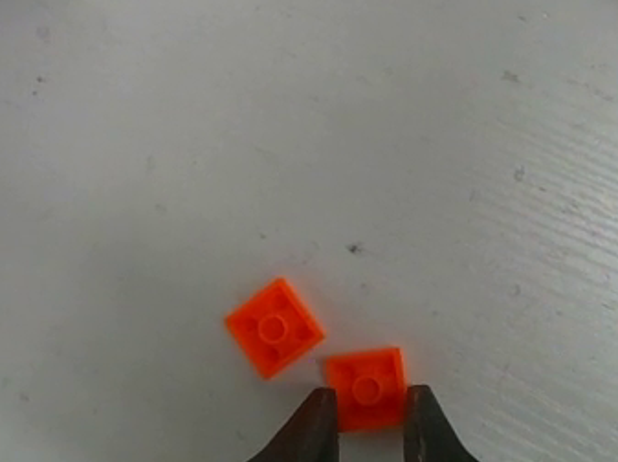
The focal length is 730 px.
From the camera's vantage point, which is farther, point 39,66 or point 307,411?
point 39,66

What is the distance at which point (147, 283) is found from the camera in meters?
0.164

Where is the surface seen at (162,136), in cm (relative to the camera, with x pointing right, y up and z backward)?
(-3.2, 2.0, -16.7)

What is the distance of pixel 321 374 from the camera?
0.154 m

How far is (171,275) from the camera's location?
0.163 metres

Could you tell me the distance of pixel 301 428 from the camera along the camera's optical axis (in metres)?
0.115

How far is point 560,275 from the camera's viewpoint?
145 mm

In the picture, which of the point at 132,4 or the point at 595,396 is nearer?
the point at 595,396

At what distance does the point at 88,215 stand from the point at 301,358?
57 mm

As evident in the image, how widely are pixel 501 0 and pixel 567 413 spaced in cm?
8.8

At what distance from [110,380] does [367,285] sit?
6.1cm

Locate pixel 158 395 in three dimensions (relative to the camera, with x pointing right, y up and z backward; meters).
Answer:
(-0.033, -0.036, -0.161)

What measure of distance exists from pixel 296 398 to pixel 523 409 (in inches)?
1.90

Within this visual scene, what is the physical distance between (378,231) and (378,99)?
0.028m

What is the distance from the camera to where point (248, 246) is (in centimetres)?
16.0

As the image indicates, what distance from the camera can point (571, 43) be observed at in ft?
0.493

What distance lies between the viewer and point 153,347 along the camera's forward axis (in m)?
0.162

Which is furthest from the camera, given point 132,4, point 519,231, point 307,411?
point 132,4

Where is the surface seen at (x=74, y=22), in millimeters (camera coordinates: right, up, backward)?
(-52, 46, -174)

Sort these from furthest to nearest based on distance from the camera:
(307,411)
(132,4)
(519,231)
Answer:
(132,4), (519,231), (307,411)

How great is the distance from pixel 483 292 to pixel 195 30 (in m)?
0.085

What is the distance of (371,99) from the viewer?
0.158 metres

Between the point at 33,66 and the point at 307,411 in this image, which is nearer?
the point at 307,411
